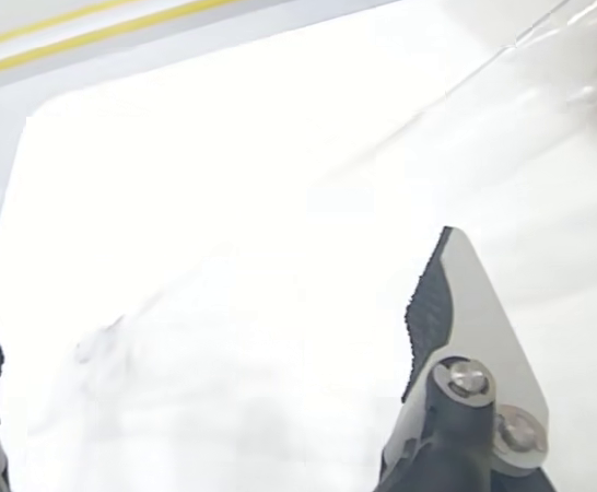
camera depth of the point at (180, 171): 0.30 metres
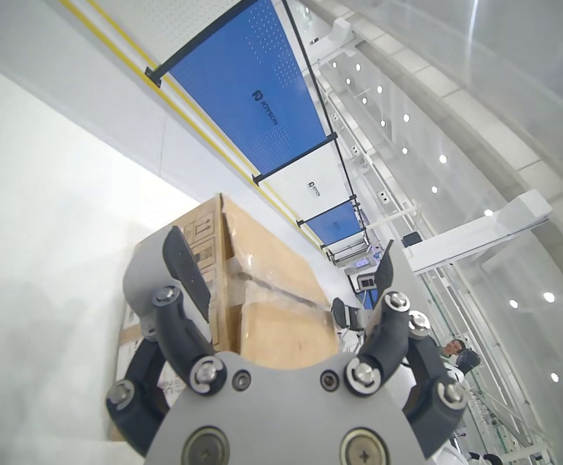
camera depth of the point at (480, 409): 5.16 metres
